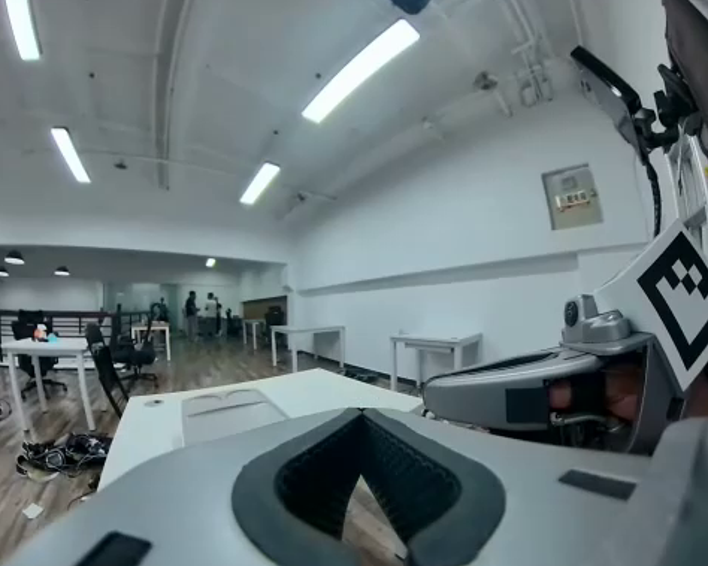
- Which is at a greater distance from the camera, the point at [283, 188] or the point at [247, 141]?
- the point at [283, 188]
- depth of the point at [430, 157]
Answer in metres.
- 2.51 m
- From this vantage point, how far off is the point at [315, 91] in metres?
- 2.07 m
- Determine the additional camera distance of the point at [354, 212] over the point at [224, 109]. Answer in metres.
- 1.34 m
